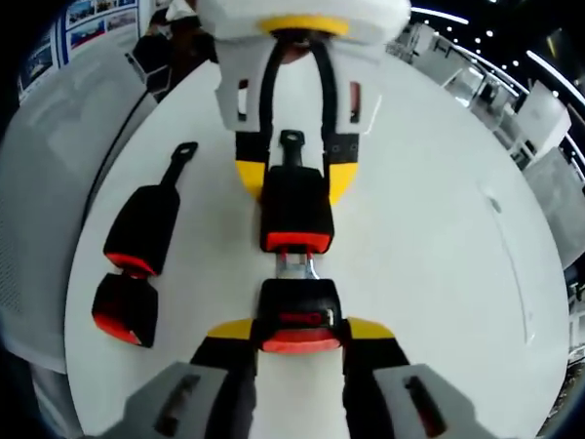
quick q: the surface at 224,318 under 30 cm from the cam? Yes.
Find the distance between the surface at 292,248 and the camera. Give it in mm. 143 mm.
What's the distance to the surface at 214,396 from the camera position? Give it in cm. 4.1 cm.
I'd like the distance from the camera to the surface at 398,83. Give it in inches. 19.6 in.
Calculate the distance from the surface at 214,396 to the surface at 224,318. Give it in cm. 8.7 cm.
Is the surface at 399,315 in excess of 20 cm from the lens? No.
